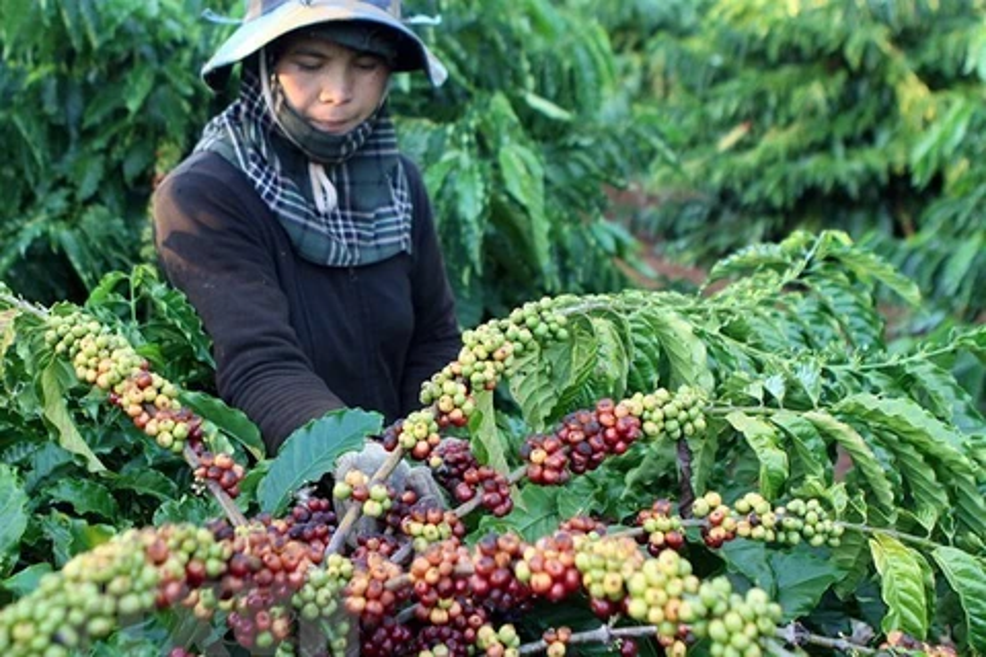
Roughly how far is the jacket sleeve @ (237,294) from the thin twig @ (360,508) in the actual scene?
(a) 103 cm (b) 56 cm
(b)
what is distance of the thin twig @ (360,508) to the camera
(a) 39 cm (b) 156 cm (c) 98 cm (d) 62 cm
(b)
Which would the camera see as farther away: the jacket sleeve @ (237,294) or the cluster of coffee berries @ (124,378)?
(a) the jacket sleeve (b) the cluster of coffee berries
(a)
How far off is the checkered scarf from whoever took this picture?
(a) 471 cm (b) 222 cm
(b)
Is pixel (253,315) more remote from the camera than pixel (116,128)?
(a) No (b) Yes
(a)
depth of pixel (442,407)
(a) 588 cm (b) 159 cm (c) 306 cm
(b)
